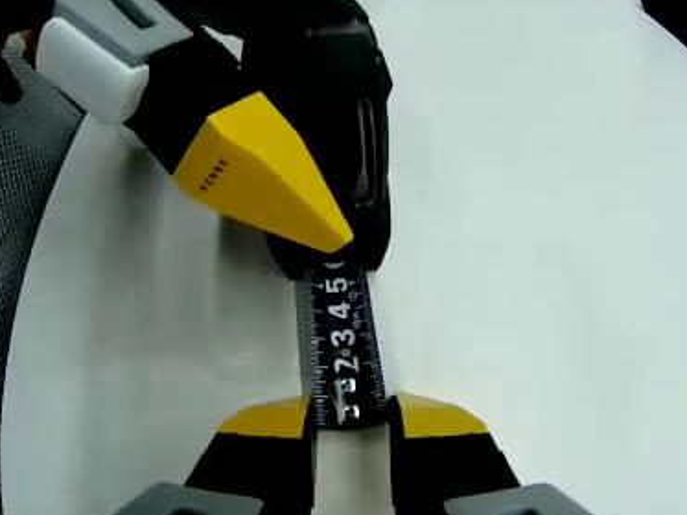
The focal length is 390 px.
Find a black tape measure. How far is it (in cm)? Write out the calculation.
Pixel: (336, 319)
Edges: (302, 353), (376, 342)
Apparent span = √((376 − 302)² + (353 − 342)²) = 75 px
Physical span ≈ 2.5 cm
Depth = focal length × physical span ÷ apparent span = 390 × 2.5 ÷ 75 = 13.0 cm
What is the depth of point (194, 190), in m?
0.097
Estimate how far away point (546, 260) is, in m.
0.149
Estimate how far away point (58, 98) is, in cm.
21.3
